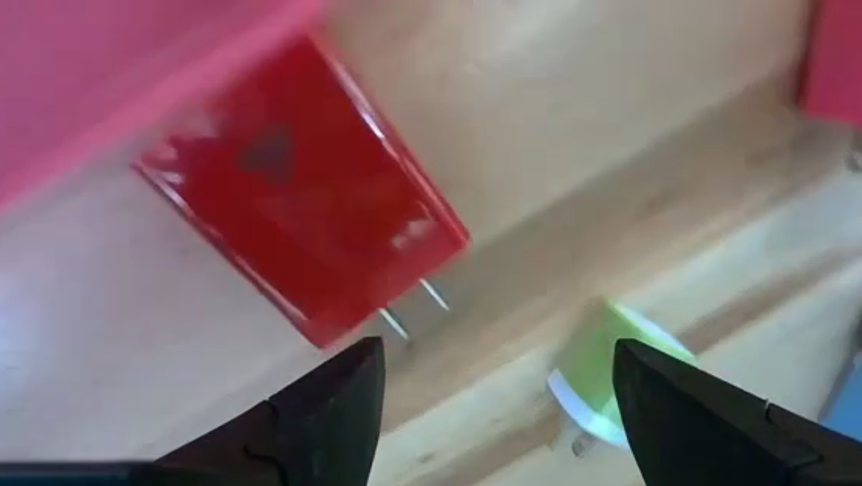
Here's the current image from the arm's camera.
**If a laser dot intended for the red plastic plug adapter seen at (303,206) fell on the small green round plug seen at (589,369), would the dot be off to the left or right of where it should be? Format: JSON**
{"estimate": "right"}

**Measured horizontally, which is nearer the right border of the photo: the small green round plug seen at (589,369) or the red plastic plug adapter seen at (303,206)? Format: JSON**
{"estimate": "the small green round plug"}

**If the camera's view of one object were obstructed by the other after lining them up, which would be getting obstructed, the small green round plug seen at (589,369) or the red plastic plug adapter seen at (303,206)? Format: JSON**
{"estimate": "the small green round plug"}

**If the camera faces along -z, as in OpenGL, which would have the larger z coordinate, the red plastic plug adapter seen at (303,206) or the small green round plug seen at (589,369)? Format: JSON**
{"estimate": "the red plastic plug adapter"}

